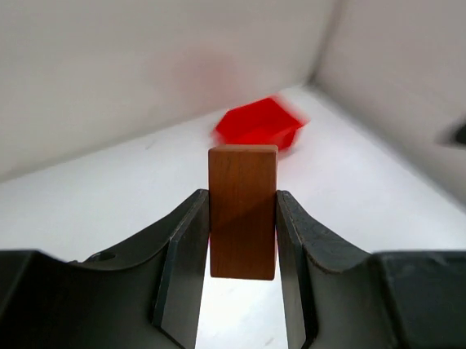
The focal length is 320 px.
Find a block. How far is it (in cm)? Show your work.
Pixel: (241, 170)
Edges: (243, 146), (243, 278)
Size in the image = 278 - 146 = 132 px
Physical size ≈ 5.9 cm
Depth = focal length × physical size / size in the image = 320 × 5.9 / 132 = 14.3 cm
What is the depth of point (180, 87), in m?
0.69
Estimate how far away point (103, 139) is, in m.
0.65
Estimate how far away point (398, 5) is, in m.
0.76
